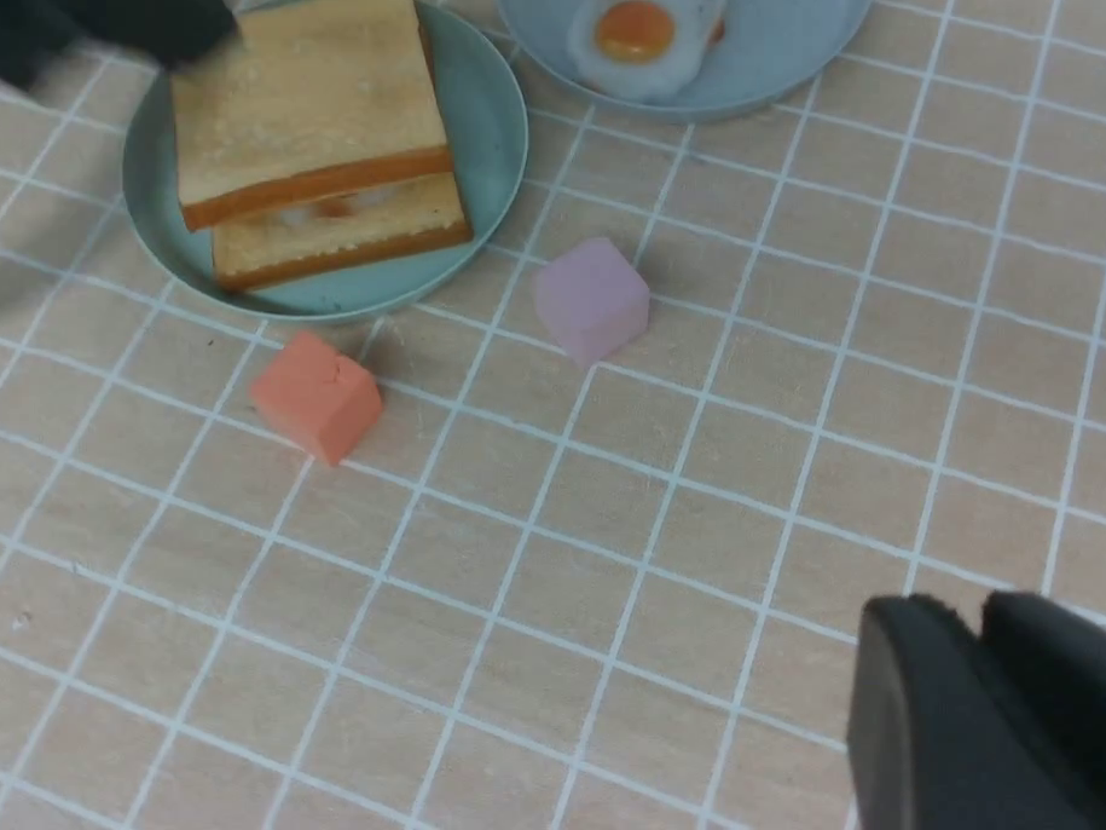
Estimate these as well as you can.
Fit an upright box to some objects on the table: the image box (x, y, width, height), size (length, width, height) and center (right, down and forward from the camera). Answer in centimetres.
- orange cube: [250, 332, 133, 134], [4.1, 3.8, 3.6], [-9.4, -0.2, 44.2] cm
- purple cube: [534, 237, 116, 131], [3.8, 3.6, 3.5], [1.5, -4.4, 46.0] cm

